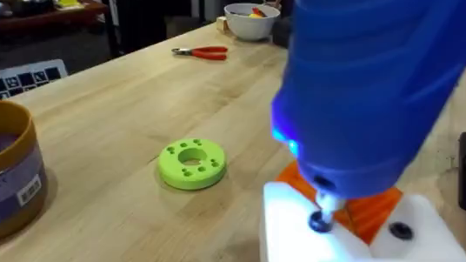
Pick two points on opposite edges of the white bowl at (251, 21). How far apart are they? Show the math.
Physical size: about 12.7 cm
Opposite edges: (227, 22), (275, 22)
Size in pixels = 275 - 227 = 48 px
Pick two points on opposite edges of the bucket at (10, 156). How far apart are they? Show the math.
Physical size: about 14.3 cm
Opposite edges: (10, 102), (10, 234)
Size in pixels = 234 - 102 = 132 px
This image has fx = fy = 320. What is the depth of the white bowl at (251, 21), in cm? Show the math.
Distance from the camera = focal length * physical size / size in pixels = 320 * 12.7 / 48 = 84.7 cm
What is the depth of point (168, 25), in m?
2.450
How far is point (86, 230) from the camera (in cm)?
34.0
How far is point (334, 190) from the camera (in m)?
0.120
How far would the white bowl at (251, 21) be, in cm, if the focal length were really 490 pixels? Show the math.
Distance from the camera = focal length * physical size / size in pixels = 490 * 12.7 / 48 = 129.6 cm
